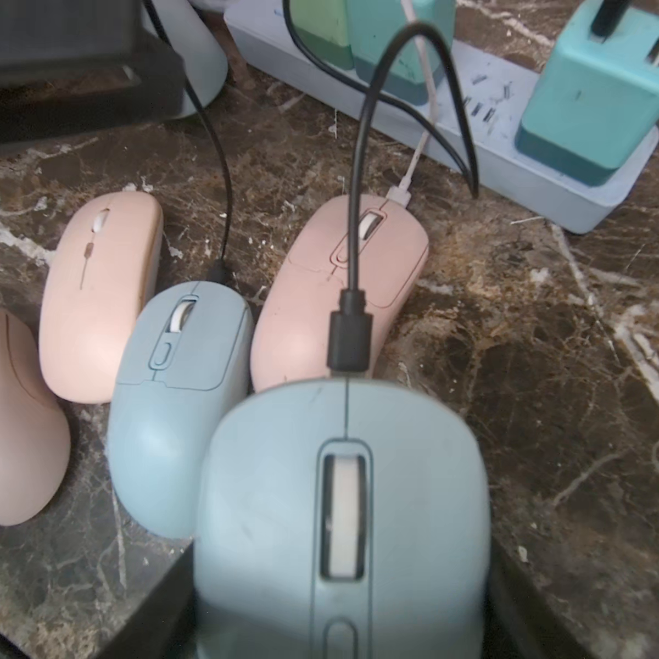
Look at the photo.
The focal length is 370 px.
<question>How should I move — left/right, up/down — so the gripper aims at the pink mouse @ (x=289, y=344)?</question>
<answer>Lining the jaws up with the pink mouse @ (x=289, y=344) requires a translation of 0.022m left and 0.013m up.</answer>
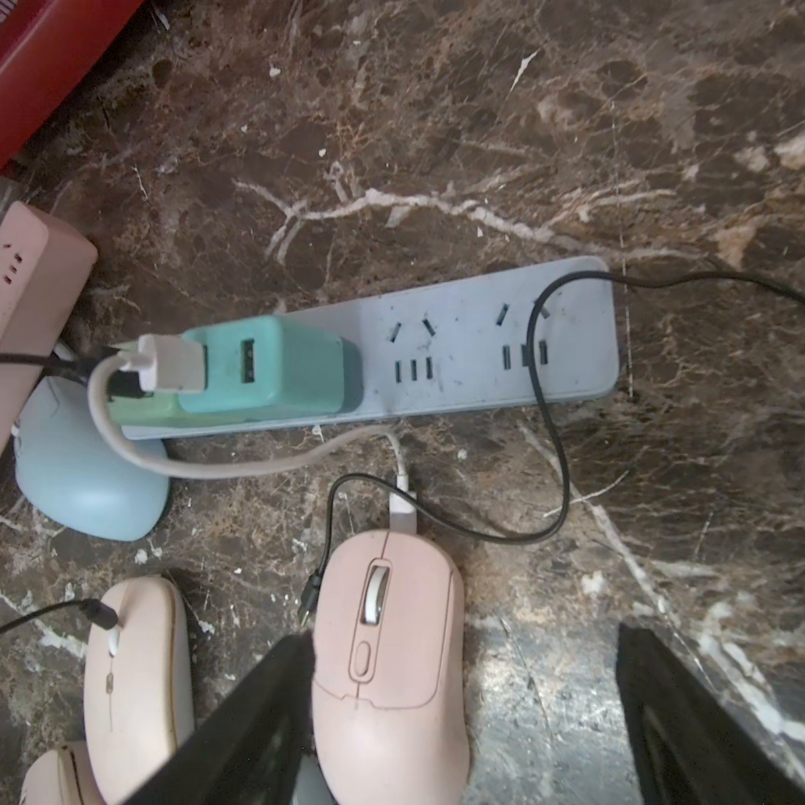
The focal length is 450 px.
<question>How should I move — left/right, up/down — so the gripper aims at the pink mouse @ (x=390, y=730)?</question>
<answer>Lining the jaws up with the pink mouse @ (x=390, y=730) requires a translation of 0.027m left and 0.077m down.</answer>
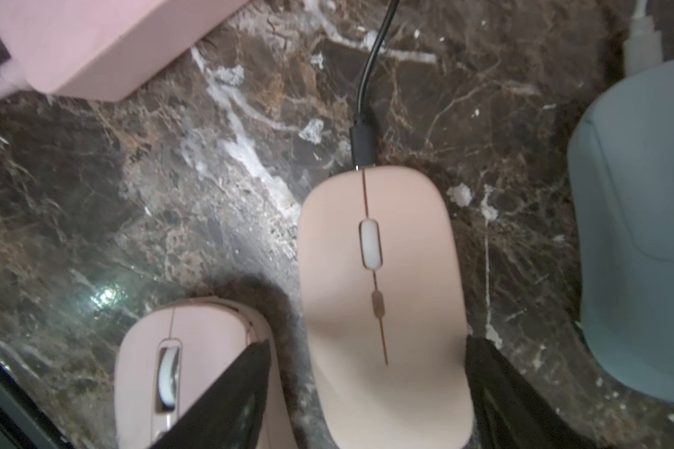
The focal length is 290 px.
<question>How should I move — left/right, up/down — so the gripper aims at the plugged-in pink charger?</question>
<answer>Lining the jaws up with the plugged-in pink charger requires a translation of 0.087m left and 0.096m up.</answer>
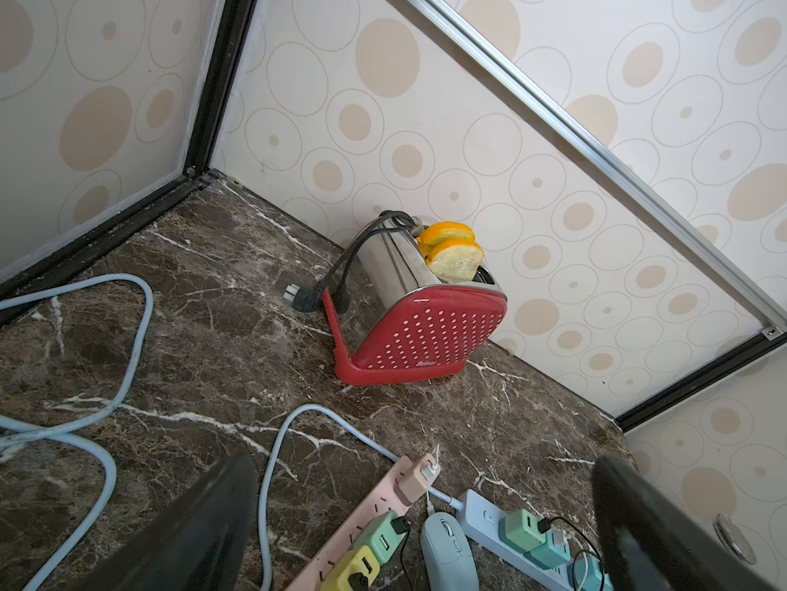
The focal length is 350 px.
<question>How should I move — left/right, up/down — so the gripper aims at the blue mouse?</question>
<answer>Lining the jaws up with the blue mouse requires a translation of 0.035m right and 0.362m down.</answer>
